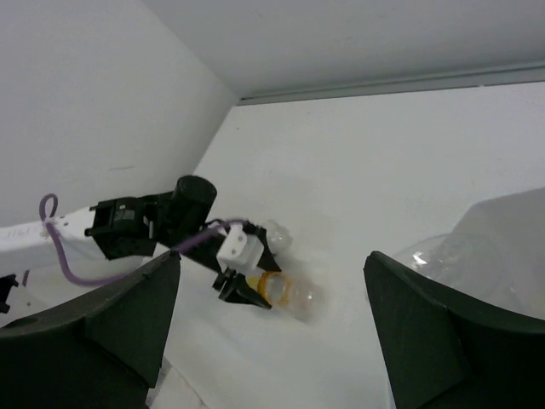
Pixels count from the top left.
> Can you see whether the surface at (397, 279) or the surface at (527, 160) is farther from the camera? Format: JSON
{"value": "surface at (527, 160)"}
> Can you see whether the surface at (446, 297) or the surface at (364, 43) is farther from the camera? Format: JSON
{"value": "surface at (364, 43)"}
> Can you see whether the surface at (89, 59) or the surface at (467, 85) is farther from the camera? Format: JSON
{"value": "surface at (89, 59)"}
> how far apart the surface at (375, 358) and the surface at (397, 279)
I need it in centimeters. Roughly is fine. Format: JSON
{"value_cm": 41}
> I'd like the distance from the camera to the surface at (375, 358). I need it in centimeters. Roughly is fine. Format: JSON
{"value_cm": 46}
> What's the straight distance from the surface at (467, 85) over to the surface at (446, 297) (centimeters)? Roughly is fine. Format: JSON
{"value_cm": 63}
